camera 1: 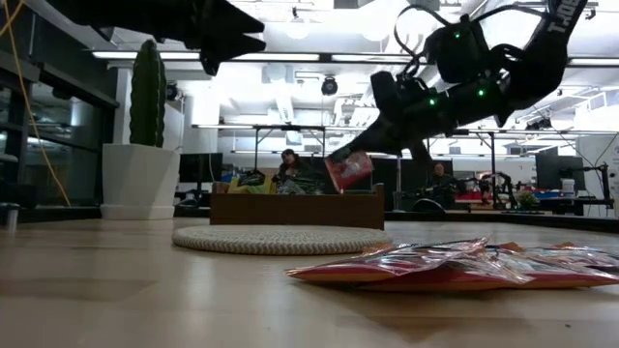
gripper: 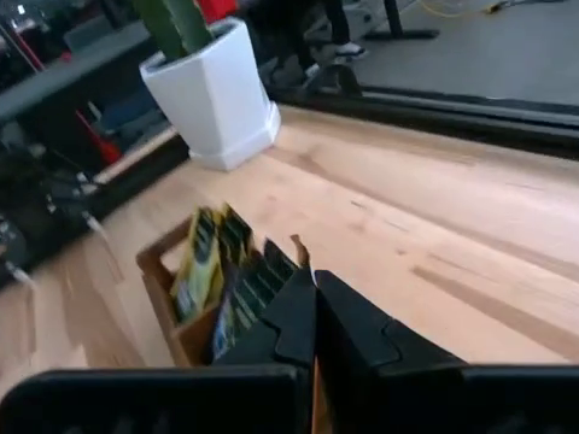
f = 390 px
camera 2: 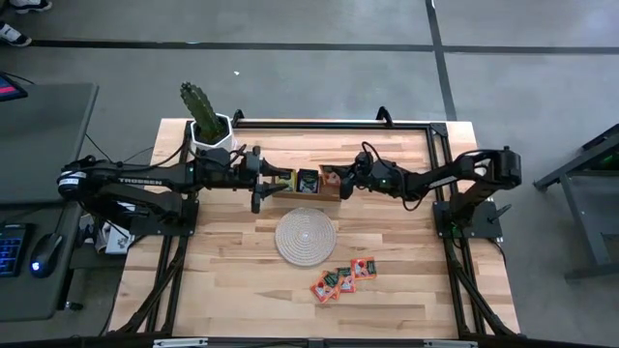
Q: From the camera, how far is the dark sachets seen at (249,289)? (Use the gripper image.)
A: It's roughly 212 mm from the lens.
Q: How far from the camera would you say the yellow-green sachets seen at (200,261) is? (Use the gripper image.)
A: Depth: 255 mm.
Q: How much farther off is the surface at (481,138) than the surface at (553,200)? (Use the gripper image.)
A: The surface at (481,138) is farther by 71 mm.
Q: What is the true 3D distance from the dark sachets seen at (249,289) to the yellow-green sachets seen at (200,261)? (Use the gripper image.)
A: Approximately 58 mm.
